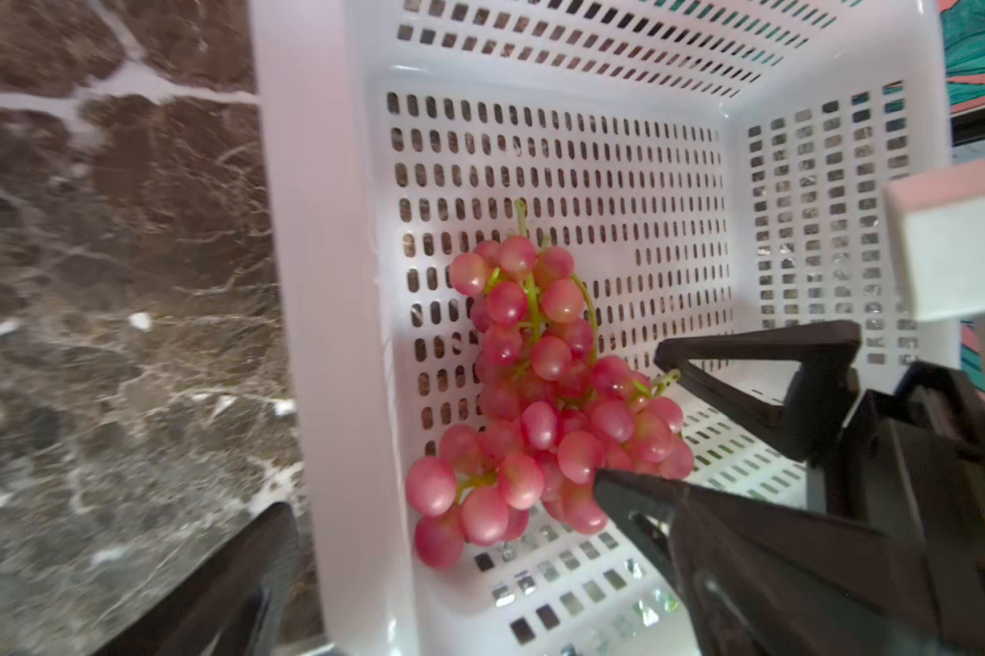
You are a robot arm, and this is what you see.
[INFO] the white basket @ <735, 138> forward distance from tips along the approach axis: 25.7 cm.
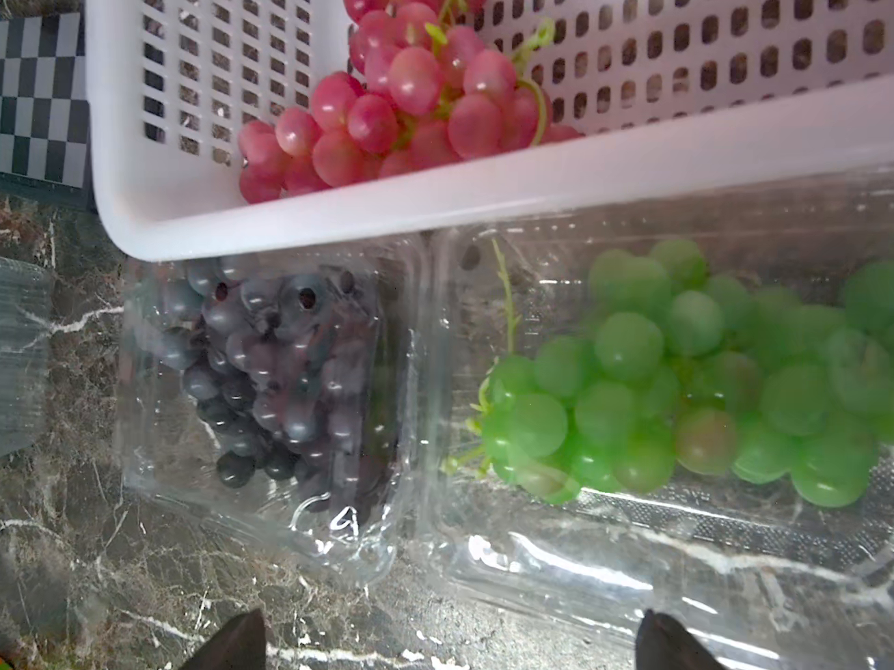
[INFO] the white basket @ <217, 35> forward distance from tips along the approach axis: 19.7 cm.
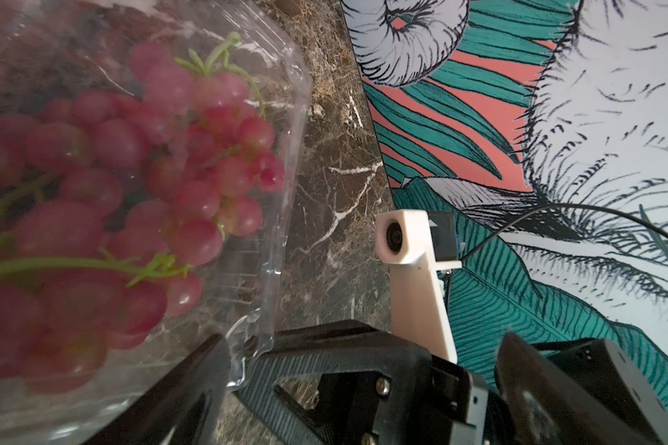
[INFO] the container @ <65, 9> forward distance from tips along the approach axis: 9.5 cm.
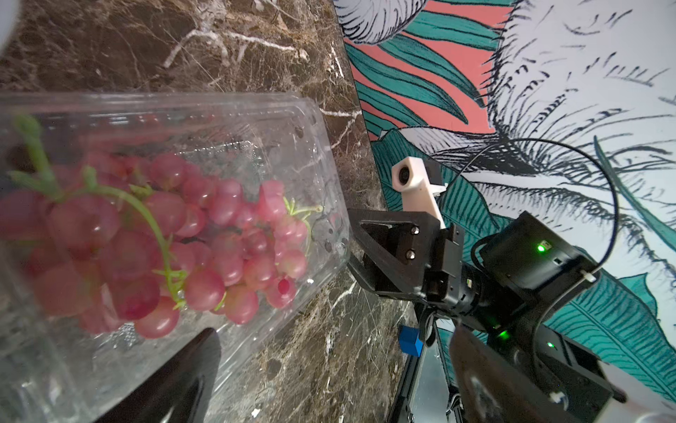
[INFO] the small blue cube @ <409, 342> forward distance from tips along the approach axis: 20.1 cm.
